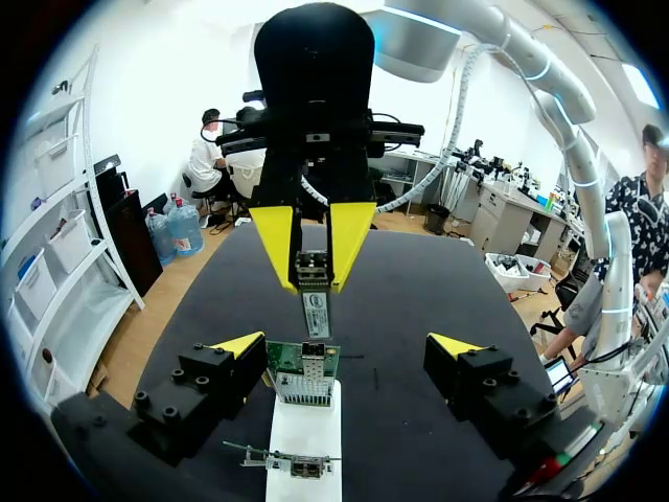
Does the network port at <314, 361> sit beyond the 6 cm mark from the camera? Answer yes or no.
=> Yes
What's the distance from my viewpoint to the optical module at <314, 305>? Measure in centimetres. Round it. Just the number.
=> 11
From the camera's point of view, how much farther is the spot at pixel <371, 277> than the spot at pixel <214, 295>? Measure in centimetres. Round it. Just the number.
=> 9
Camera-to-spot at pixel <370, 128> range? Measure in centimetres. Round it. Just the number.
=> 12
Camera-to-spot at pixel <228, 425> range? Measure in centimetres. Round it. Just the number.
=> 18
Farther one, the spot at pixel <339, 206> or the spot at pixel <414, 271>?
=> spot at pixel <414, 271>
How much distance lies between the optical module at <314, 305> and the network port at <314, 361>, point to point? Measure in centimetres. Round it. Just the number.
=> 6
